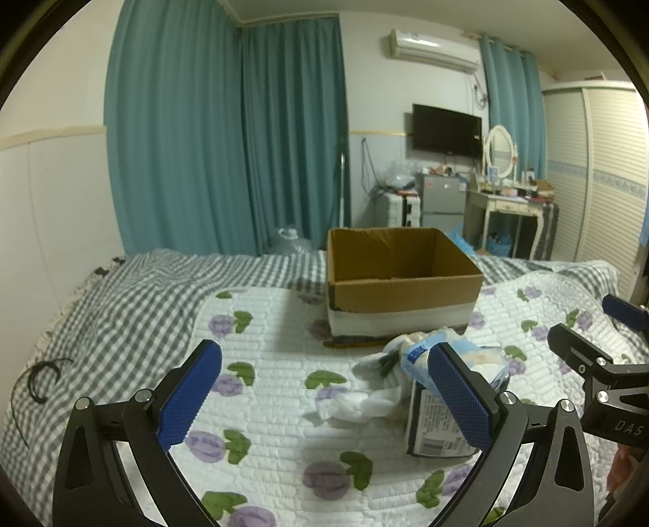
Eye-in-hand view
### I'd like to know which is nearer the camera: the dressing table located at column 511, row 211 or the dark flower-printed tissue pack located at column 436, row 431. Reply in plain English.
The dark flower-printed tissue pack sits closer.

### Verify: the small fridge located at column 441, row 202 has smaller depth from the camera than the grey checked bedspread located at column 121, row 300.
no

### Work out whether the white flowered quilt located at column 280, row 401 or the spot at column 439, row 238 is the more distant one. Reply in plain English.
The spot at column 439, row 238 is further away.

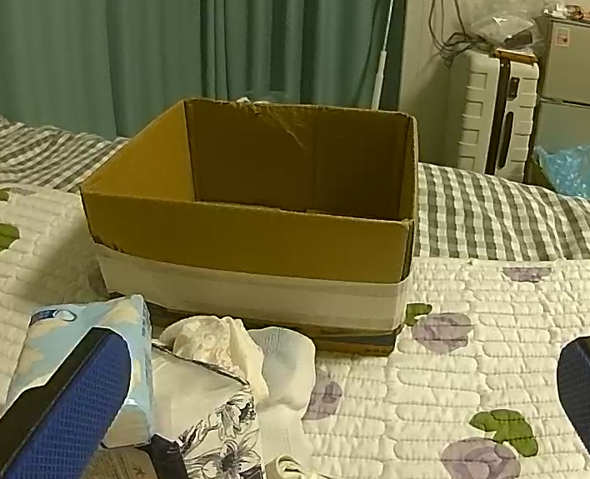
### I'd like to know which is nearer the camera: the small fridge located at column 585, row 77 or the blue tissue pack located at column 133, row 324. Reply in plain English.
The blue tissue pack sits closer.

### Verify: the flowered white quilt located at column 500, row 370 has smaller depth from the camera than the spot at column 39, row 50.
yes

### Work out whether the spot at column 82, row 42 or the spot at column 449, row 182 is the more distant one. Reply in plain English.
The spot at column 82, row 42 is further away.

